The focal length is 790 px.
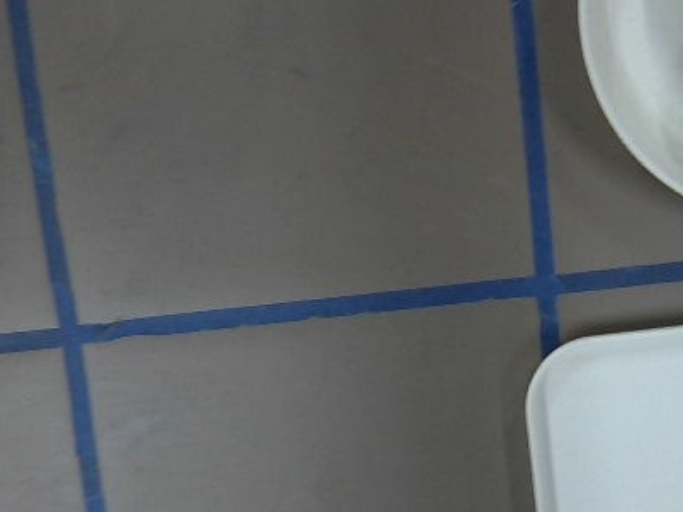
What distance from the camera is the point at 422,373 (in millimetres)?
394

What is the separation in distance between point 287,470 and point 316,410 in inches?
1.37

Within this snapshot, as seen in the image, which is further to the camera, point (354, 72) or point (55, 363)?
point (55, 363)

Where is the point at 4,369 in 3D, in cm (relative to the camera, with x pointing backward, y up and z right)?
(-41.6, -5.7, -16.9)

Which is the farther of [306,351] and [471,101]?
[306,351]

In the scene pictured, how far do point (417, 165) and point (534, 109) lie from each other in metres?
0.062

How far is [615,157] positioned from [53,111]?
272mm

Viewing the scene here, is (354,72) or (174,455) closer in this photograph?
(354,72)

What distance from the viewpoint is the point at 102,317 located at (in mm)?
407

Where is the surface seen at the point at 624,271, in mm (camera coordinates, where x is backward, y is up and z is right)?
(-377, -8, 139)

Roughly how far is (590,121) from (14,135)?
0.913 feet

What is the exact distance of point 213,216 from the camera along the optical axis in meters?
0.395

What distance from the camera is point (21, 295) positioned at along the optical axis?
41.0 centimetres

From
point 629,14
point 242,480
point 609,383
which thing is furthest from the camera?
point 242,480

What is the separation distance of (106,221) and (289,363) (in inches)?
4.47

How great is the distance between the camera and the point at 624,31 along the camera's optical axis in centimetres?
35.6

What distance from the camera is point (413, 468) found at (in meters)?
0.401

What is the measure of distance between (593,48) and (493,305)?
130 millimetres

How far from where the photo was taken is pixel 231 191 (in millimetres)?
393

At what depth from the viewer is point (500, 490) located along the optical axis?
15.67 inches

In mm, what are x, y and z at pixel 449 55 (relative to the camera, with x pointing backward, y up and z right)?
(-373, 95, 51)

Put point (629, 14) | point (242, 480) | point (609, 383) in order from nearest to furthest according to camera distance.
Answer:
point (629, 14), point (609, 383), point (242, 480)

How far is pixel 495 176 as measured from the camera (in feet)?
1.240
